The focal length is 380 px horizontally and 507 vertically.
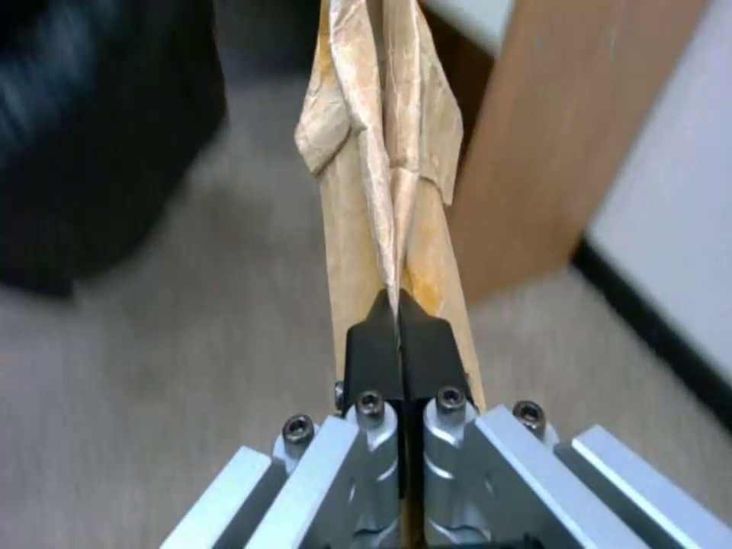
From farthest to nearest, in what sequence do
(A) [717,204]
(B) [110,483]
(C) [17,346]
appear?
(A) [717,204] → (C) [17,346] → (B) [110,483]

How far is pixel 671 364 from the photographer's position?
0.55 m

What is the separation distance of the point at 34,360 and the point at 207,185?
0.30m

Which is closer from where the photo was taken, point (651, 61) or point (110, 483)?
point (110, 483)

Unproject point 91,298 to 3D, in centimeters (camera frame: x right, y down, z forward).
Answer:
(-33.1, 2.4, 44.9)

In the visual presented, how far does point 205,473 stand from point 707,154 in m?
0.66

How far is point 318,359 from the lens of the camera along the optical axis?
0.46 metres

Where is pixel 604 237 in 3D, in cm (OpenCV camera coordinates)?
(38.9, -4.2, 61.1)

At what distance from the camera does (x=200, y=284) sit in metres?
0.49

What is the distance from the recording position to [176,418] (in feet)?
1.26

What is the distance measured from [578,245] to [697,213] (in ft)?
0.52

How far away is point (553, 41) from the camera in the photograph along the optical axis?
1.209 feet

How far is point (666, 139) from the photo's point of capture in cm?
51.9

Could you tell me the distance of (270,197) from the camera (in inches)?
24.56

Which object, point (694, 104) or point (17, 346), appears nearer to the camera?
point (17, 346)

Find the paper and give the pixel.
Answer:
[385,175]

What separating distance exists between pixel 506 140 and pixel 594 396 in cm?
29.7

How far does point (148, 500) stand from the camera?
1.104ft
